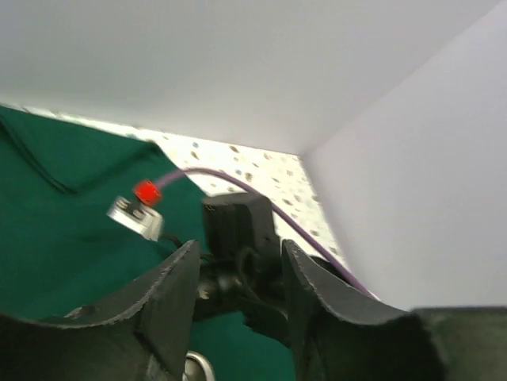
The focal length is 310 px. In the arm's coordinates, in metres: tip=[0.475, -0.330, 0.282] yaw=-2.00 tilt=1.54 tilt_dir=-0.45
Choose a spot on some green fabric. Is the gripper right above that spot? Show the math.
Green fabric: at (66, 255)
Where the gripper would land: (86, 350)
Gap right in the image ≈ -0.051 m
Gap up in the image ≈ 0.088 m
Image right, in the arm's axes = (cos(yaw), sin(yaw)) = (cos(-2.00), sin(-2.00)) = (-0.416, -0.909)
Image up, in the arm's axes = (-sin(yaw), cos(yaw)) = (0.909, -0.416)
Move = gap right · image right + gap up · image up = -0.051 · (-0.416, -0.909) + 0.088 · (0.909, -0.416) = (0.101, 0.010) m
Goal = tip + move = (0.475, -0.330) + (0.101, 0.010) = (0.576, -0.320) m
Length of the move = √(0.101² + 0.010²) = 0.101 m
Lined up (within 0.02 m)? 0.101 ≥ 0.02, so no
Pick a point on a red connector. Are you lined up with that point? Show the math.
Red connector: at (146, 190)
Where the gripper would land: (86, 350)
Gap right in the image ≈ -0.017 m (as if seen from straight overhead; perspective puts the point's pixel right of the landing spot)
Gap up in the image ≈ 0.116 m
Image right, in the arm's axes = (cos(yaw), sin(yaw)) = (cos(-2.00), sin(-2.00)) = (-0.416, -0.909)
Image up, in the arm's axes = (-sin(yaw), cos(yaw)) = (0.909, -0.416)
Move = gap right · image right + gap up · image up = -0.017 · (-0.416, -0.909) + 0.116 · (0.909, -0.416) = (0.113, -0.033) m
Goal = tip + move = (0.475, -0.330) + (0.113, -0.033) = (0.588, -0.363) m
Length of the move = √(0.113² + (-0.033)²) = 0.118 m
Lined up (within 0.02 m)? 0.118 ≥ 0.02, so no
